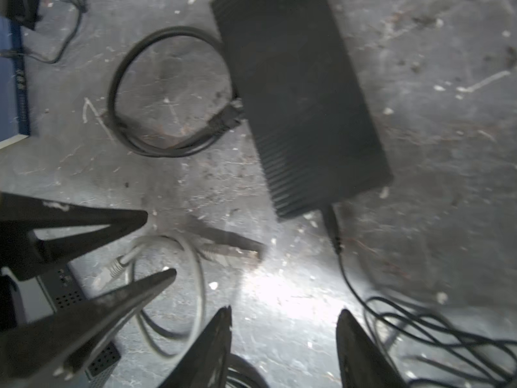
Prompt: For the switch to reach the thin power lead, which vertical direction in the image does it need to move?
Response: down

Prompt: Which horizontal direction in the frame should the gripper slide to line up with the thin power lead?
Response: right

Prompt: to line up with the switch, should the gripper go left or right?
Response: right

